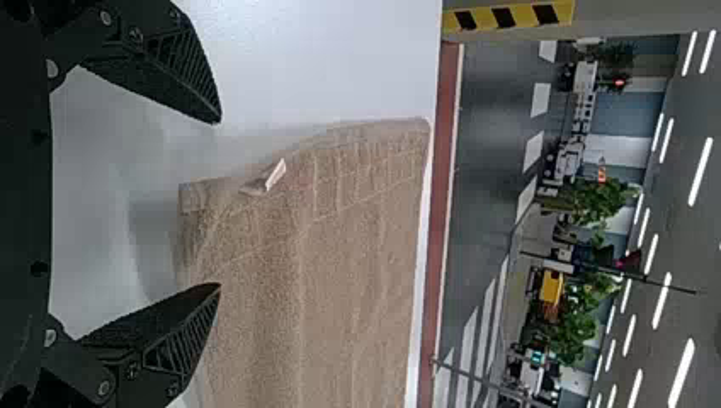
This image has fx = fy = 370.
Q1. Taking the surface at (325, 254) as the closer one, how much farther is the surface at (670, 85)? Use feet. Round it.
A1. That's about 36 ft.

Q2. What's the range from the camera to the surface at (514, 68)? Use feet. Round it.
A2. That's 15 ft.

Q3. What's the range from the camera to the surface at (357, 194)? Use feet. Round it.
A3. 1 ft or so.

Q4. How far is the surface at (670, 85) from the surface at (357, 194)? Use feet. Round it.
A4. roughly 49 ft

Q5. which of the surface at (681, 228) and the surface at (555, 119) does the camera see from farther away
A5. The surface at (555, 119), by depth.

